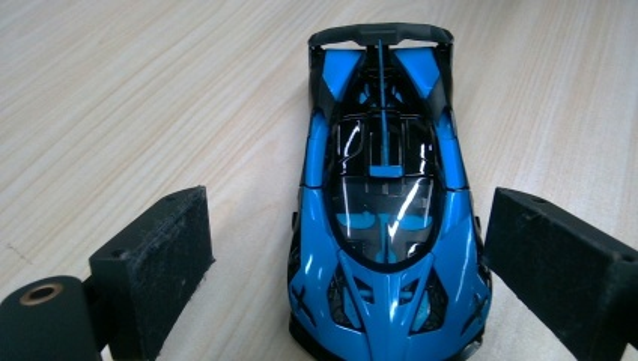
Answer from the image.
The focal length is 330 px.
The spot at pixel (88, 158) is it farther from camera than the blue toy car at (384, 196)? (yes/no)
yes

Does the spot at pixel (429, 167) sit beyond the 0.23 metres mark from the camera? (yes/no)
no

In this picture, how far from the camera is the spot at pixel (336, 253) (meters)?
0.114

